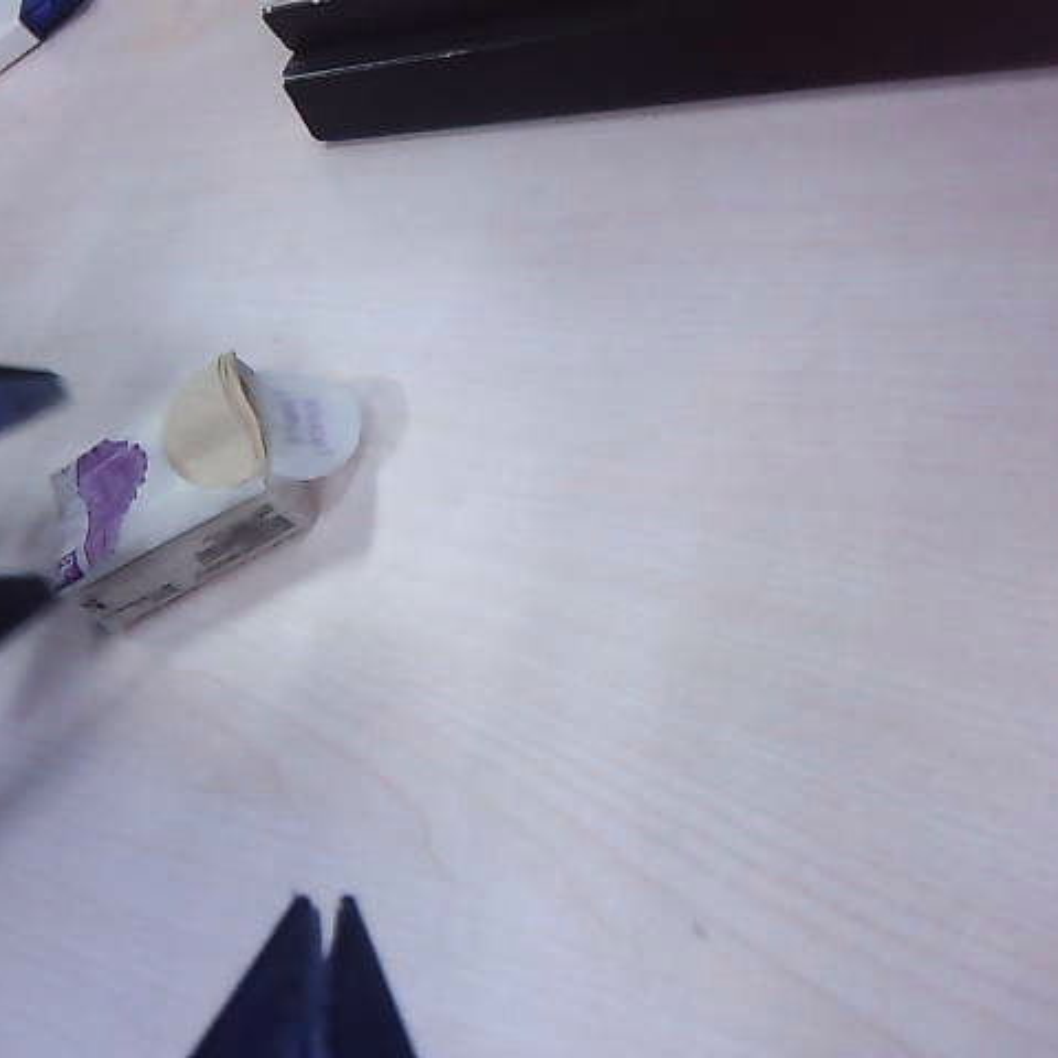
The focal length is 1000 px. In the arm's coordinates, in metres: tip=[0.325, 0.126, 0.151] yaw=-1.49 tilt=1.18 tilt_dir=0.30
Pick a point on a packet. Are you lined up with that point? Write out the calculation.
Packet: pixel (184, 510)
Going straight down, the gripper lands at: (704, 1055)
Gap right in the picture ≈ -0.117 m
Gap up in the picture ≈ 0.135 m
Picture right, in the arm's axes = (cos(yaw), sin(yaw)) = (cos(-1.49), sin(-1.49)) = (0.081, -0.997)
Picture up, in the arm's axes = (-sin(yaw), cos(yaw)) = (0.997, 0.081)
Move = gap right × picture right + gap up × picture up = -0.117 × (0.081, -0.997) + 0.135 × (0.997, 0.081) = (0.125, 0.128) m
Target = tip + move = (0.325, 0.126) + (0.125, 0.128) = (0.450, 0.254) m
Length of the move = √(0.125² + 0.128²) = 0.179 m
Lined up (within 0.02 m)? 0.179 ≥ 0.02, so no
